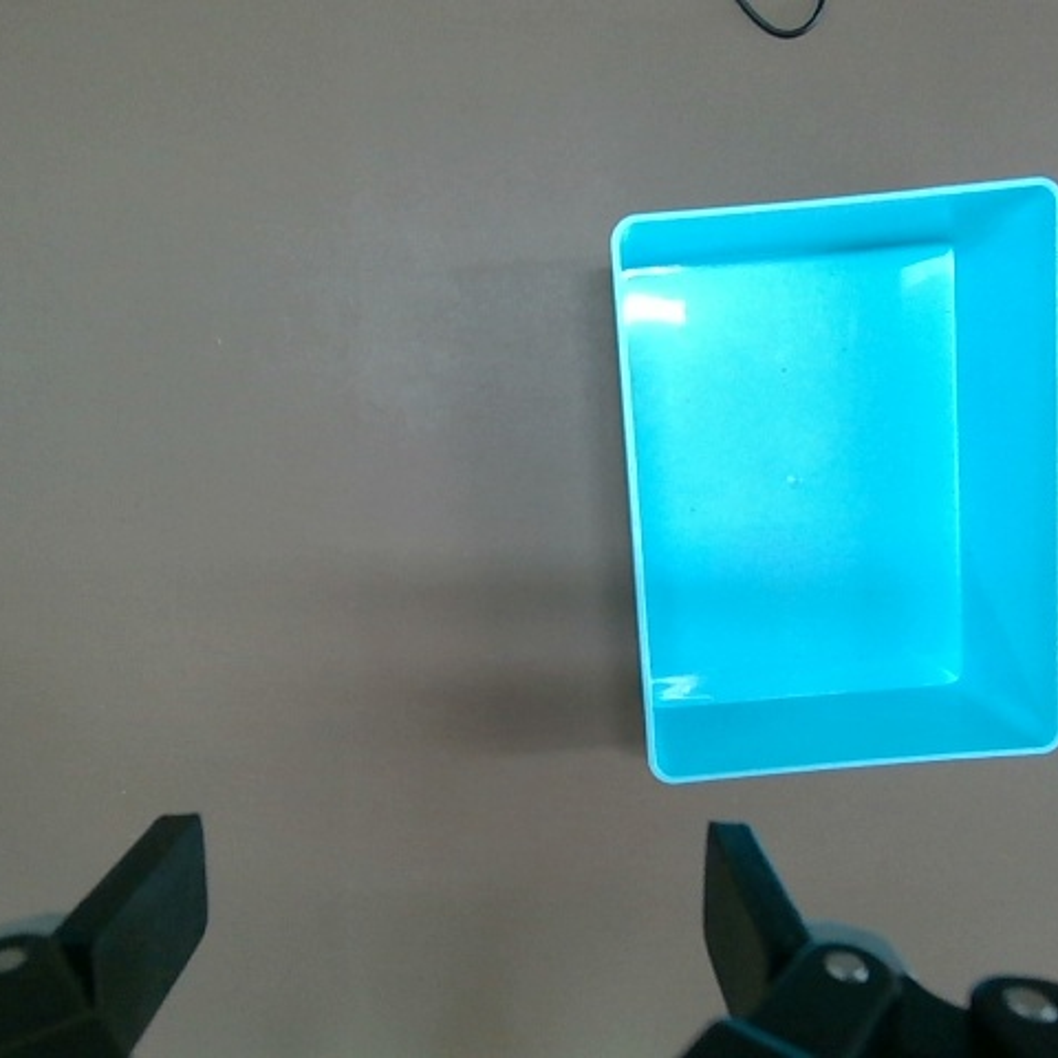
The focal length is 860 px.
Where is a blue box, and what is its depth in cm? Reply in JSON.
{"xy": [845, 397], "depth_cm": 56.1}
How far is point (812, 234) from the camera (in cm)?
51.4
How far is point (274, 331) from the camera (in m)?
0.562
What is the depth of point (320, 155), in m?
0.548
